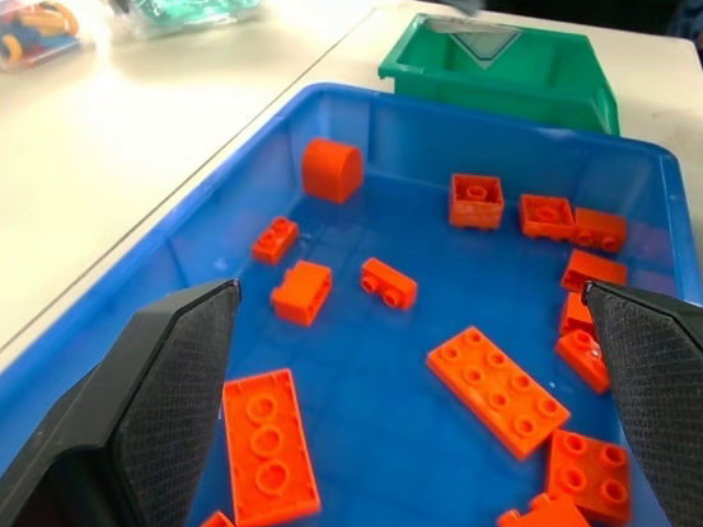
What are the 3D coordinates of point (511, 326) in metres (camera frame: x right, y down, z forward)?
(0.083, 0.033, 0.256)

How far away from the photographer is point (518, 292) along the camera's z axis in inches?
10.74

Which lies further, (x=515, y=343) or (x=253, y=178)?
(x=253, y=178)

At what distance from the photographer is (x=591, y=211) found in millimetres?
305

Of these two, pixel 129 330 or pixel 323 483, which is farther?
pixel 323 483

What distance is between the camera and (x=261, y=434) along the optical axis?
20.0 cm

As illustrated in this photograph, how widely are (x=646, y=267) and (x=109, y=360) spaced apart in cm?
25.5

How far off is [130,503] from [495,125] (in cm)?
29.8

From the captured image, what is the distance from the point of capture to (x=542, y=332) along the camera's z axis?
0.253m

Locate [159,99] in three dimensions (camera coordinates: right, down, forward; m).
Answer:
(-0.179, -0.153, 0.465)

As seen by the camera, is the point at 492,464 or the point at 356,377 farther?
the point at 356,377

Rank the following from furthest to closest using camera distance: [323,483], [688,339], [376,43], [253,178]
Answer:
[376,43]
[253,178]
[323,483]
[688,339]

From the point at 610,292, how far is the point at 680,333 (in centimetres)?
2.2

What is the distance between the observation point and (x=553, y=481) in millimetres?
189

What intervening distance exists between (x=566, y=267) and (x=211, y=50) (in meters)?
0.456

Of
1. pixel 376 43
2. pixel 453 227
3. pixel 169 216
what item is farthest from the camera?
pixel 376 43

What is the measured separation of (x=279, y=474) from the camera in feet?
0.625

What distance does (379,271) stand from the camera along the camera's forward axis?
265 millimetres

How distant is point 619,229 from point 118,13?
54.2 cm

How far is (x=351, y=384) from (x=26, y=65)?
49.7 cm

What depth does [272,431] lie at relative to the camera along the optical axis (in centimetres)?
20.1

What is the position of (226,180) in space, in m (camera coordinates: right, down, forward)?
(-0.063, -0.042, 0.255)

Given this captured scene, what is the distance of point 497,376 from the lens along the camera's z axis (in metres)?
0.223
